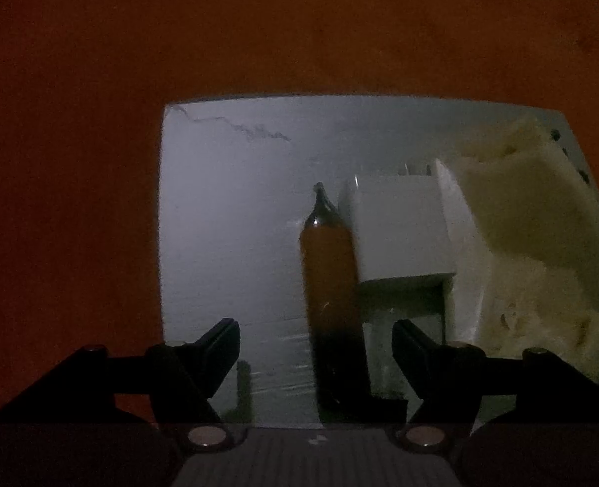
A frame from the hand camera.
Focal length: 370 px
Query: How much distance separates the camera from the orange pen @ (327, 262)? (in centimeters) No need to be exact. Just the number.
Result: 17
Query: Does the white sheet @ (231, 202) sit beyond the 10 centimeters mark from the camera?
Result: yes
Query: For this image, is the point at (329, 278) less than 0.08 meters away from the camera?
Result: no
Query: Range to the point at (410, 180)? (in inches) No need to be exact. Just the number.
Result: 7
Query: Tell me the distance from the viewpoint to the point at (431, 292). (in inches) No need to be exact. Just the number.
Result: 8
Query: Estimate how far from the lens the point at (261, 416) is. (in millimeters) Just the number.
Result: 165
